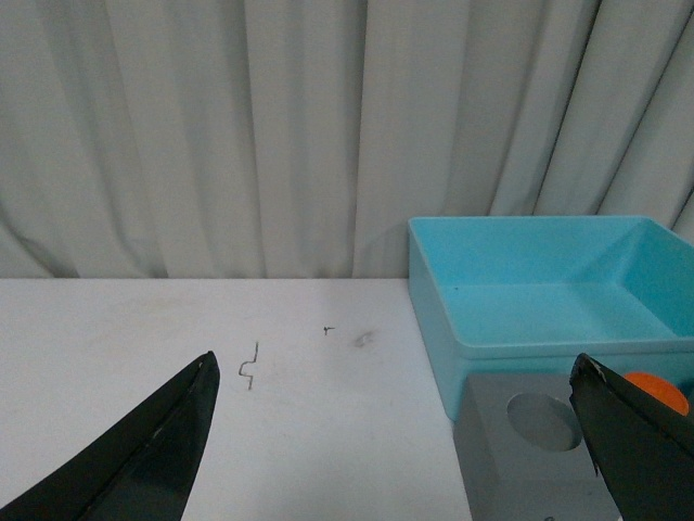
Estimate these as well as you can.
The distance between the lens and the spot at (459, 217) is 53.3cm.
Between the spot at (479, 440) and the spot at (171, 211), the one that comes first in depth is the spot at (479, 440).
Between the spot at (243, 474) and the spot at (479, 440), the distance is 19.1cm.
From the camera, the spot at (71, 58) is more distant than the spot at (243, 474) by 7.3cm.
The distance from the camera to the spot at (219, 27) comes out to 41.5cm.
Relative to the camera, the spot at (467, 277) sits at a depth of 57.7cm.
